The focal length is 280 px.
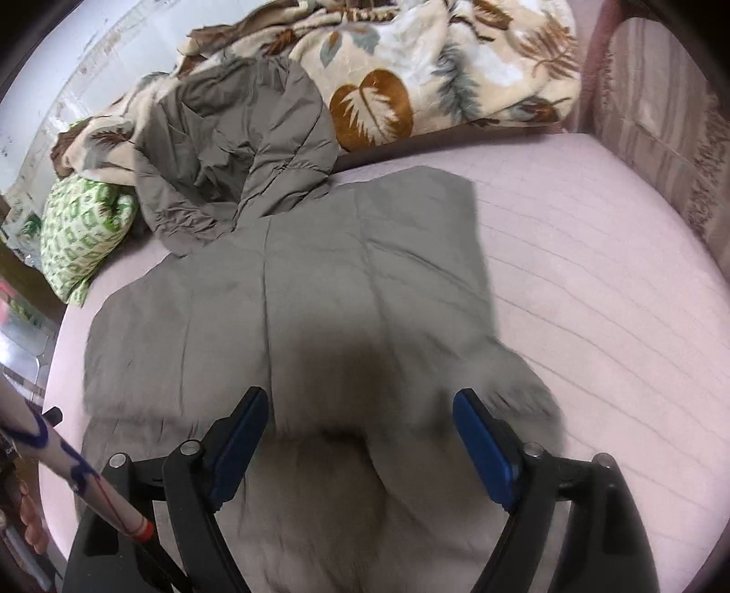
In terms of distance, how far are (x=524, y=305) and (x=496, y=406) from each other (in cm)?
10.0

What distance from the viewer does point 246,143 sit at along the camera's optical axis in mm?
283

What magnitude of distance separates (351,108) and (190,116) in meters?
0.21

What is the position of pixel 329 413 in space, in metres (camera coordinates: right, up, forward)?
(-0.017, -0.051, 0.140)

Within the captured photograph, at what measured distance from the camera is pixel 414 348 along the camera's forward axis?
14.5cm

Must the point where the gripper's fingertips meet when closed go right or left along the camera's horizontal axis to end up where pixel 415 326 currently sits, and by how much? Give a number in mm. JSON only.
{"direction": "right", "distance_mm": 28}

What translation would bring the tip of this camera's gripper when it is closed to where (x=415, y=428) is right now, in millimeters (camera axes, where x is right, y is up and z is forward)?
(27, -22, 7)

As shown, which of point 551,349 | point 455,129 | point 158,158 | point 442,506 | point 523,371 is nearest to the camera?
point 442,506

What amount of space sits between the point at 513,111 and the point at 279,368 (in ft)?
1.31

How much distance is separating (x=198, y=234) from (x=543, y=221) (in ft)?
1.31

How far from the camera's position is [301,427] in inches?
5.51

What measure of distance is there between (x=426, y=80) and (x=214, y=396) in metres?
0.39

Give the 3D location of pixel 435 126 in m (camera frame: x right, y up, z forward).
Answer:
(0.094, 0.241, 0.292)

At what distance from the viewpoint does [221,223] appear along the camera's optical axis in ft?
1.04

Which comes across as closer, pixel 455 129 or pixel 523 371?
pixel 523 371

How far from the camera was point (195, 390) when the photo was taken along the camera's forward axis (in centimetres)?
15.1

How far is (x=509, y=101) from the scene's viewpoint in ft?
0.81

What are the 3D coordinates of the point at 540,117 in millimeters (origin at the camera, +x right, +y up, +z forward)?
(245, 270, 251)

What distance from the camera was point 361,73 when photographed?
0.26 metres

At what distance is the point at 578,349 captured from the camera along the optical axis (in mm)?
162

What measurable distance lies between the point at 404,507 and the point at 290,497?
0.07 m

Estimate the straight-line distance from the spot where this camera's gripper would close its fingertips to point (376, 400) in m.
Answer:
0.01

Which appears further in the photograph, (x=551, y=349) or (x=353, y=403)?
(x=551, y=349)

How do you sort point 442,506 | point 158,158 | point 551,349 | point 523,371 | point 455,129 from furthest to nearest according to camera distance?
point 455,129 > point 158,158 > point 551,349 > point 523,371 > point 442,506

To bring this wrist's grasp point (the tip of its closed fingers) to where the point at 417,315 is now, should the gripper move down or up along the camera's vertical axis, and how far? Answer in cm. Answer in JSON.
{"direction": "up", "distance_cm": 3.6}

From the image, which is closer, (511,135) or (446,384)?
(446,384)

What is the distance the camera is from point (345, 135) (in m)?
0.32
